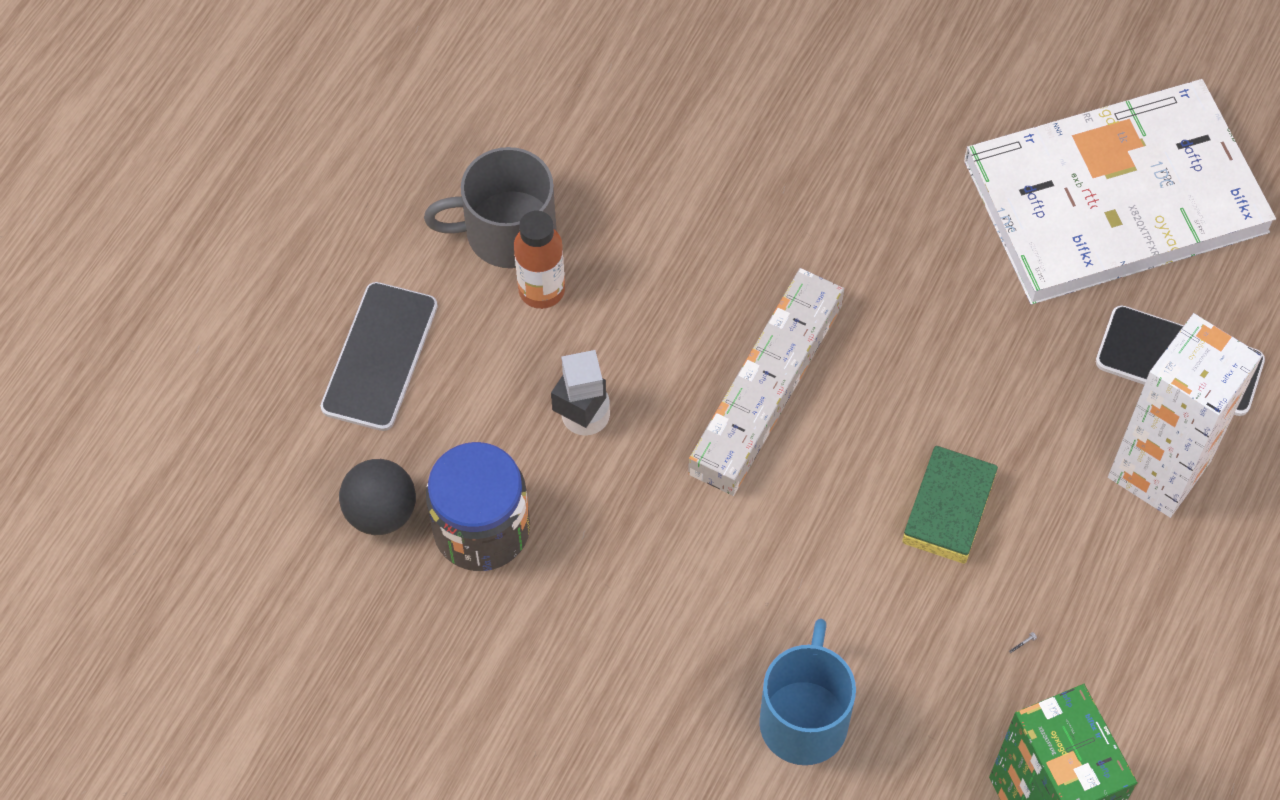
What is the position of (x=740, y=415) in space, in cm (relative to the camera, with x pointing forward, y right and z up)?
(211.4, 8.9, -1.4)

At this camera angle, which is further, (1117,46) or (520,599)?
(1117,46)

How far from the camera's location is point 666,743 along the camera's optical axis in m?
2.014

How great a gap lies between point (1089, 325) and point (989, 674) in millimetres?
357

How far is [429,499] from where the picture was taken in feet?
6.662

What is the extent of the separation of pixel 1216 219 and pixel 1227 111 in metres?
0.142

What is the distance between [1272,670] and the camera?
6.695 ft

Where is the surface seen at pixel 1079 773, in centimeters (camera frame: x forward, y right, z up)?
(183.0, 33.6, -28.6)

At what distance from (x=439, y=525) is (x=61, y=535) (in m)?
0.349

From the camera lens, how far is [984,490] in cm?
209.0

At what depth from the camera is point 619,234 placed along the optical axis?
2.239 meters

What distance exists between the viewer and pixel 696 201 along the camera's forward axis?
225.5 cm

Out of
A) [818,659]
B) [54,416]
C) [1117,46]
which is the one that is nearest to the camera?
[818,659]

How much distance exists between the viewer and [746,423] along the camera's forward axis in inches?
83.07

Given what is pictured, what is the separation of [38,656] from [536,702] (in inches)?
16.93

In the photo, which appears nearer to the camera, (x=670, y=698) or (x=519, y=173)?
(x=670, y=698)

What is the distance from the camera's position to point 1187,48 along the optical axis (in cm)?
233.0
